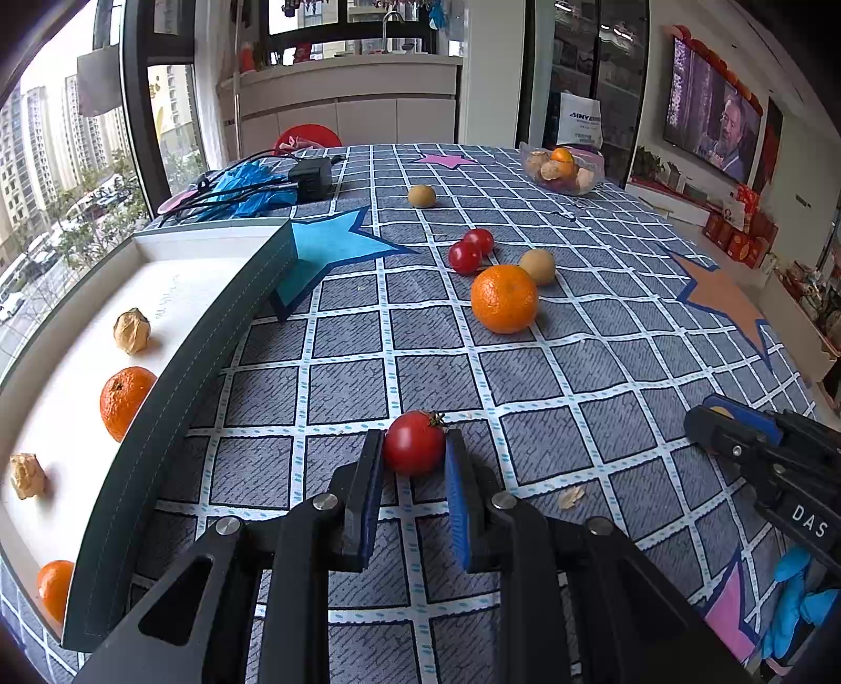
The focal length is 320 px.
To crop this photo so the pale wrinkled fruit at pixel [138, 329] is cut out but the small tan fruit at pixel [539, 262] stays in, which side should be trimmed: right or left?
left
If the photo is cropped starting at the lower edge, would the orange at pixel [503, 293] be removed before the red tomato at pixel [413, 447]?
no
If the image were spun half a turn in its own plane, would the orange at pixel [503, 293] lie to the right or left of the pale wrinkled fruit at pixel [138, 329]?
left
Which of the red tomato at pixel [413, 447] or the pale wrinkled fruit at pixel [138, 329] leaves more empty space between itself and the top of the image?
the red tomato
